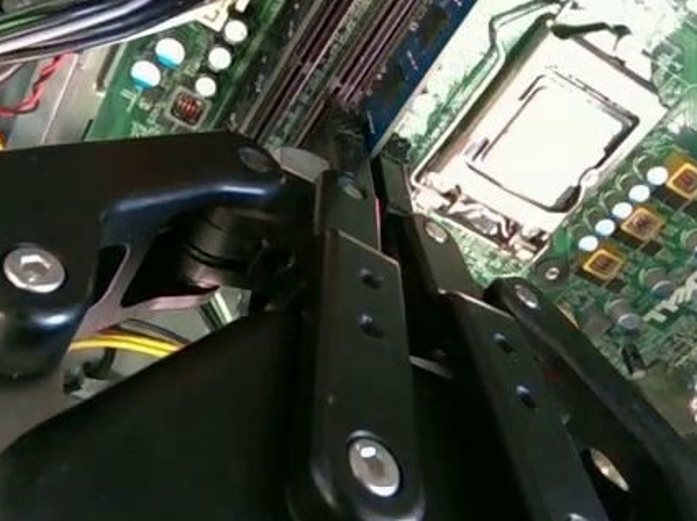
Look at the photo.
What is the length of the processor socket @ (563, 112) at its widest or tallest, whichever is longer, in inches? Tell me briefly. Along its longest axis, the processor socket @ (563, 112) measures 2.6 inches.
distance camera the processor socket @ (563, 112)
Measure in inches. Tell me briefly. Relative to the camera, the processor socket @ (563, 112) sits at a depth of 7.2 inches.
